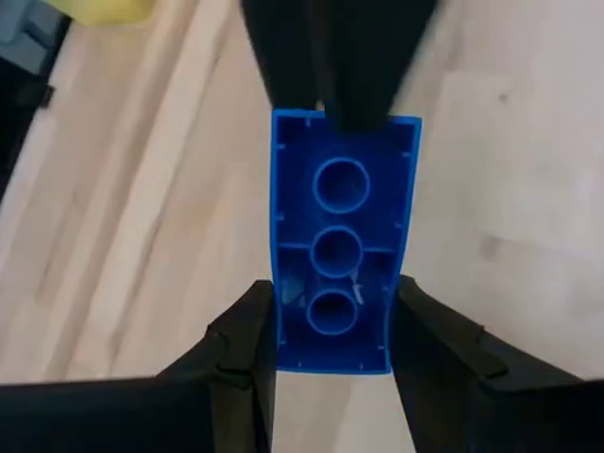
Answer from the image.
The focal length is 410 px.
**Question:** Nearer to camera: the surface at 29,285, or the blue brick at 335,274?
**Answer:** blue brick at 335,274

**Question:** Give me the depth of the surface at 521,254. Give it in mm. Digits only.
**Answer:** 222

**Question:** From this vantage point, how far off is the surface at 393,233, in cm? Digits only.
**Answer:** 9.5

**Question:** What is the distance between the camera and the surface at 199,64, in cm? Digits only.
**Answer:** 35.7

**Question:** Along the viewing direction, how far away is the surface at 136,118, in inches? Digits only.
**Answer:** 14.7

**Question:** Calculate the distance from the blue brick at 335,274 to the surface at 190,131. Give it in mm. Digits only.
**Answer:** 283

